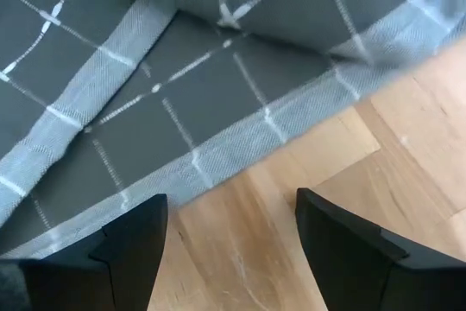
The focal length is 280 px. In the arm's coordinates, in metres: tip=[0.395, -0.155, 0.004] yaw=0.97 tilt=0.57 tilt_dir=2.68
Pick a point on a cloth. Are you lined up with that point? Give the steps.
Cloth: pixel (227, 91)
Going straight down, the gripper lands at: (233, 207)
Error right in the image ≈ -0.001 m
Error up in the image ≈ 0.048 m
Image right, in the arm's axes = (cos(yaw), sin(yaw)) = (cos(0.97), sin(0.97)) = (0.565, 0.825)
Image up, in the arm's axes = (-sin(yaw), cos(yaw)) = (-0.825, 0.565)
Move = error right × image right + error up × image up = -0.001 × (0.565, 0.825) + 0.048 × (-0.825, 0.565) = (-0.040, 0.026) m
New position = tip + move = (0.395, -0.155) + (-0.040, 0.026) = (0.355, -0.129) m
Length of the move = √((-0.040)² + 0.026²) = 0.048 m
Lined up (within 0.02 m)? 0.048 ≥ 0.02, so no
